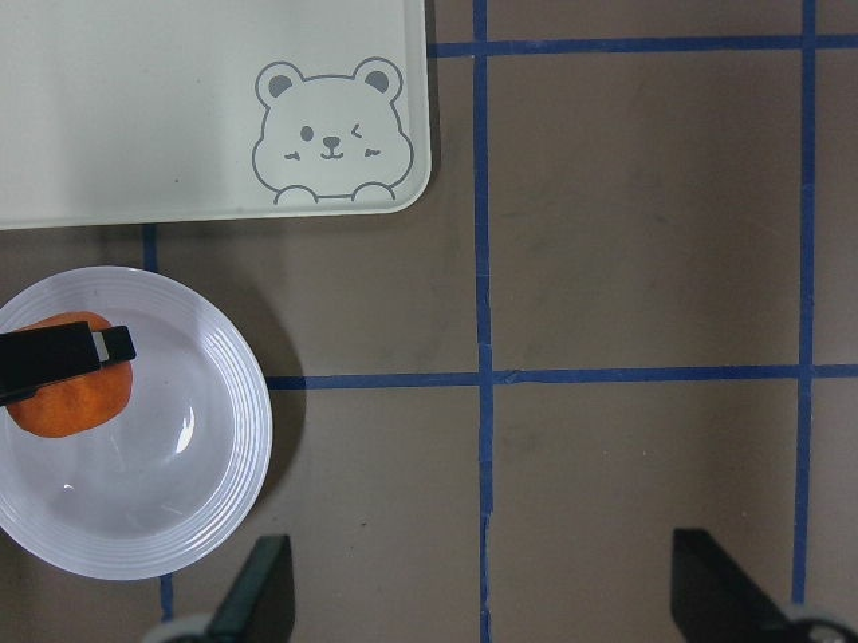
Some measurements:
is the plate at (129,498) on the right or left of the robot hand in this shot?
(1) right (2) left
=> (2) left
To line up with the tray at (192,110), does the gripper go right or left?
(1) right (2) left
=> (2) left
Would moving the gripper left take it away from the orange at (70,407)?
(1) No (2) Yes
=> (1) No
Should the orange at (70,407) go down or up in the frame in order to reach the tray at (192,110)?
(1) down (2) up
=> (2) up
